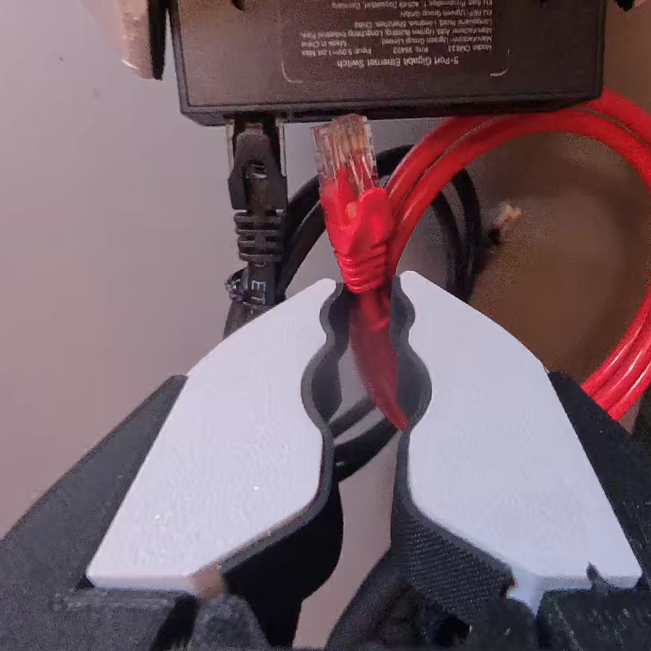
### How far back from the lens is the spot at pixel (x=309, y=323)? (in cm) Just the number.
10.9

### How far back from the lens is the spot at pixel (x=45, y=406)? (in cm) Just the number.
21.7

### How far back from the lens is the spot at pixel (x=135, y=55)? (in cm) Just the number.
11.0

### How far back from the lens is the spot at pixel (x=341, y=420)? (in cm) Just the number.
21.2

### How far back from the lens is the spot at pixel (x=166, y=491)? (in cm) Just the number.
7.6

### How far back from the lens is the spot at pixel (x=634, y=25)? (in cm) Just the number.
21.1

